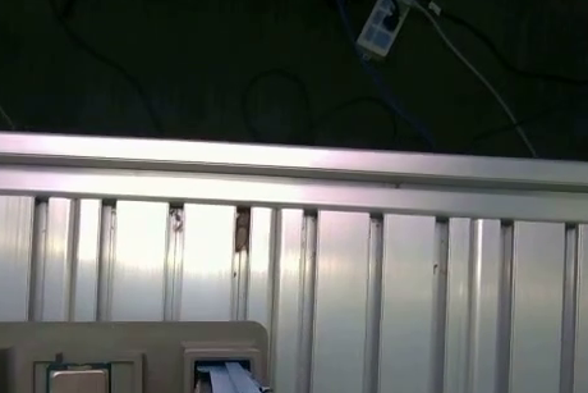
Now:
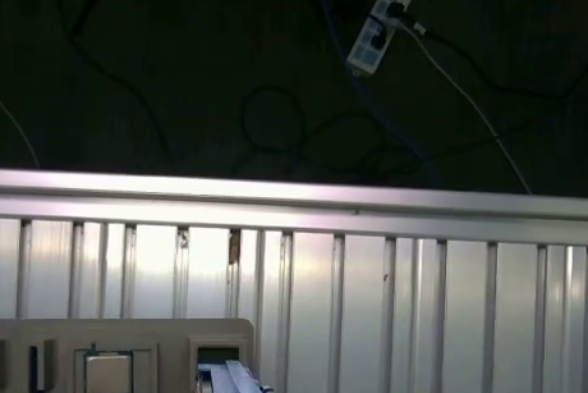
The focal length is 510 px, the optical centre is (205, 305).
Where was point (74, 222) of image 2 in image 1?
[37, 197]
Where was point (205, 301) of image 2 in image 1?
[204, 300]
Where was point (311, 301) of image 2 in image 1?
[340, 299]
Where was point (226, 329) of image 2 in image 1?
[232, 335]
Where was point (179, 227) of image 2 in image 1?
[172, 204]
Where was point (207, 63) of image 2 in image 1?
[207, 45]
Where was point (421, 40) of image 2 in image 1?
[436, 20]
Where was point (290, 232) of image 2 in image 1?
[314, 210]
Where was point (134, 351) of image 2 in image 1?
[113, 364]
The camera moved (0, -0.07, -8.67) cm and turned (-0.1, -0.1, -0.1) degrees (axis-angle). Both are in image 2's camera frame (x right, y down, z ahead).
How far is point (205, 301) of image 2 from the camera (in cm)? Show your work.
Match in image 1: (204, 300)
Lens distortion: small
With the camera's turn undone = (204, 300) rotated by (0.1, 0.1, 0.1) degrees = (205, 299)
Shift in y = 299 − 301 = -2 px, too small to triangulate
Estimated depth ≈ 38.8 cm
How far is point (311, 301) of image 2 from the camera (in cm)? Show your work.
Match in image 1: (340, 299)
Lens distortion: small
With the camera's turn undone = (340, 299) rotated by (0.1, 0.1, 0.1) degrees = (341, 298)
Shift in x = 341 − 311 = 30 px
Pixels from centre = 341 − 205 = 136 px
Depth = (focal length × move right − pixels from centre × move ahead) ÷ shift = (510 × 0 − 136 × (-8.67)) ÷ 30 = (0 − (-1179.12)) ÷ 30 = 1179.12 ÷ 30 = 39.3 cm
